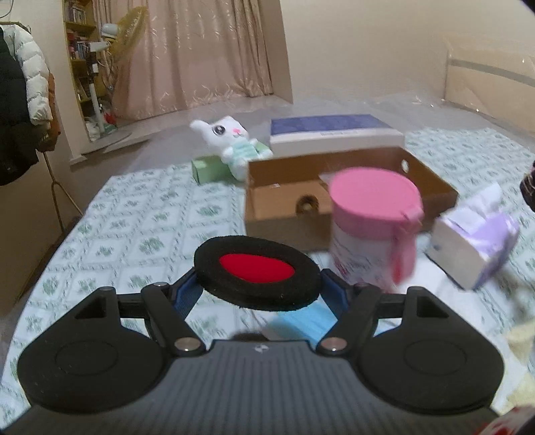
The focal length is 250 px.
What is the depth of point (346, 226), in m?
0.211
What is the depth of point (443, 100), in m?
1.297
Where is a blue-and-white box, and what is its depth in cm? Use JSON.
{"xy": [331, 133], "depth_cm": 59.7}
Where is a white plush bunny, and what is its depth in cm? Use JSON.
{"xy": [229, 139], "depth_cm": 52.3}
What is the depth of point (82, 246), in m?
0.402
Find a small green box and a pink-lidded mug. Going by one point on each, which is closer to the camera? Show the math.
Small green box: at (209, 169), depth ≈ 56.9 cm
Pink-lidded mug: at (378, 207), depth ≈ 19.3 cm
Depths: 19.3 < 56.9
Answer: pink-lidded mug
